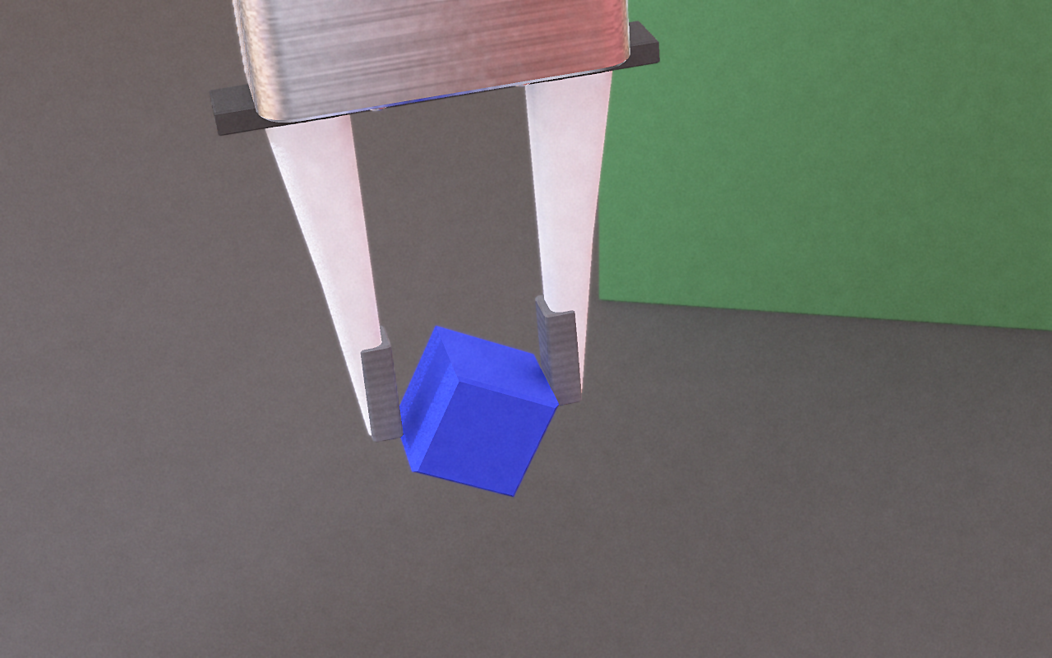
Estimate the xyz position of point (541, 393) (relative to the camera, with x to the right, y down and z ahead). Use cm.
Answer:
(0.4, 1.7, 45.1)

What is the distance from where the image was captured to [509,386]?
0.446 metres

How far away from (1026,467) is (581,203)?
60.42 inches

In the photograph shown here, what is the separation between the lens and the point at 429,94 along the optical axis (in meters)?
0.392

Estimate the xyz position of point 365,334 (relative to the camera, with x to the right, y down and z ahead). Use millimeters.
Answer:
(-41, 1, 436)

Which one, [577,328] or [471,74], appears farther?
[577,328]

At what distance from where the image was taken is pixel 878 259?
2051mm

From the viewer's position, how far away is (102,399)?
79.24 inches

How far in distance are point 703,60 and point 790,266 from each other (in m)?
0.289

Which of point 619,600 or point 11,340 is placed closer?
point 619,600

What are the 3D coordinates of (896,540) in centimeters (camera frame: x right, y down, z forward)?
(38.0, 21.7, 177.2)

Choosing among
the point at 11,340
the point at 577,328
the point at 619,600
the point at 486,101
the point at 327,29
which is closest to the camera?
the point at 327,29

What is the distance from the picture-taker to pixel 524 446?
0.452m

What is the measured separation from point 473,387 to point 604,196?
5.371 feet

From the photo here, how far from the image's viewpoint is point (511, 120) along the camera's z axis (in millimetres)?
2557

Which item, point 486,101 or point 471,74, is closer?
point 471,74

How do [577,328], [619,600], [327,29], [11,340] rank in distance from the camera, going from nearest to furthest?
1. [327,29]
2. [577,328]
3. [619,600]
4. [11,340]

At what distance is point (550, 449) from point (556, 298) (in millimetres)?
1474

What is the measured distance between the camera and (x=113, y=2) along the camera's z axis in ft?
9.694

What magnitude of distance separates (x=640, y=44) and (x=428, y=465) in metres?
0.121

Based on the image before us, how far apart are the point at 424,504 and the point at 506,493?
4.574ft

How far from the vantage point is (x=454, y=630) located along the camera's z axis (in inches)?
66.26

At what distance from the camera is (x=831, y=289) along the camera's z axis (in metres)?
2.085
